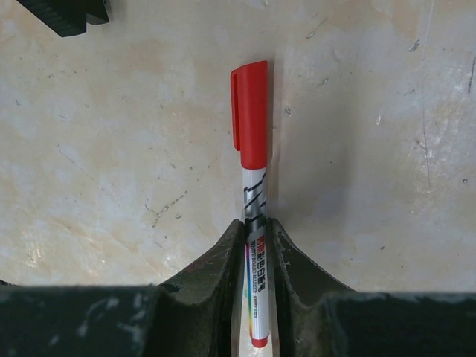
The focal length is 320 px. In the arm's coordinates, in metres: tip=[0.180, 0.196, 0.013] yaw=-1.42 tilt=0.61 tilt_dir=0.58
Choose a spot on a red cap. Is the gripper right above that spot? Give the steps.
Red cap: pixel (248, 77)
Going straight down, the gripper lands at: (257, 224)
Gap right in the picture ≈ 0.000 m
Gap up in the picture ≈ 0.065 m
Picture right, in the arm's axes = (cos(yaw), sin(yaw)) = (cos(-1.42), sin(-1.42)) = (0.150, -0.989)
Picture up, in the arm's axes = (-sin(yaw), cos(yaw)) = (0.989, 0.150)
Move = gap right * picture right + gap up * picture up = 0.000 * (0.150, -0.989) + 0.065 * (0.989, 0.150) = (0.064, 0.010) m
New position = tip + move = (0.180, 0.196) + (0.064, 0.010) = (0.244, 0.206) m
Length of the move = sqrt(0.064^2 + 0.010^2) = 0.065 m
Lined up (within 0.02 m)? 0.065 >= 0.02, so no
